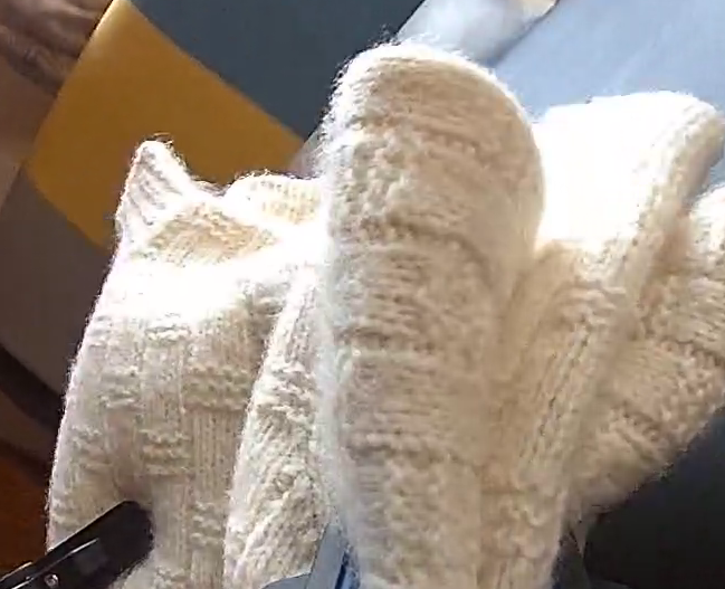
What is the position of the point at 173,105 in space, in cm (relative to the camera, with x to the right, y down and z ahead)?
(-32.1, -31.7, 109.3)

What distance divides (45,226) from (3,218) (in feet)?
0.39

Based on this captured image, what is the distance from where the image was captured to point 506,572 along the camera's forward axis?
8.6 centimetres

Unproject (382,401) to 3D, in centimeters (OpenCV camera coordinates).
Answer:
(0.3, 1.4, 9.1)

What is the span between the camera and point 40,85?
129.7cm

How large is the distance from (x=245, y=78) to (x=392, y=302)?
1.05 metres

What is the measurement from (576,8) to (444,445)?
47.0cm

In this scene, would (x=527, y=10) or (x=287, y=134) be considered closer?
(x=527, y=10)

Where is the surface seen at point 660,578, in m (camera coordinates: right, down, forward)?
(0.097, 0.094, 0.197)

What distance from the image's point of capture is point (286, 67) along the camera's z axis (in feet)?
3.44

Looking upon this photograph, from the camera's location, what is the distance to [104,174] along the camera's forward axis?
116.0 centimetres

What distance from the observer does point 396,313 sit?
0.306ft

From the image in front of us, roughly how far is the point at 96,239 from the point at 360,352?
1.23 metres

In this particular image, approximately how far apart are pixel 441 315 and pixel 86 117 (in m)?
1.19

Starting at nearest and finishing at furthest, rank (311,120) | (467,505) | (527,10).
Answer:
(467,505)
(527,10)
(311,120)

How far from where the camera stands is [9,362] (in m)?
1.42

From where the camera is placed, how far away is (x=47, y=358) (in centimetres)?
135.9

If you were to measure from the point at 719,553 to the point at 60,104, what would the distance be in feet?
4.06

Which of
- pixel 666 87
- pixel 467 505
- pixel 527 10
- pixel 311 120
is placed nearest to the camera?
pixel 467 505

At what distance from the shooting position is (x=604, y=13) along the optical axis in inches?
16.79

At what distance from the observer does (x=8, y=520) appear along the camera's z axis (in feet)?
5.28

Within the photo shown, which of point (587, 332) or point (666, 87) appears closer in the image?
point (587, 332)
